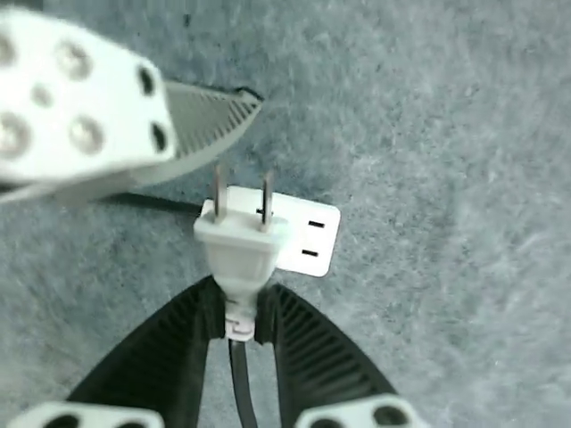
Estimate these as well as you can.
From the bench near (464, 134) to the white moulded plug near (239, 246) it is 14.1 cm.
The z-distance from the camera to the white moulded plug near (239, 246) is 11.2 cm.
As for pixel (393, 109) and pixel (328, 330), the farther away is pixel (393, 109).
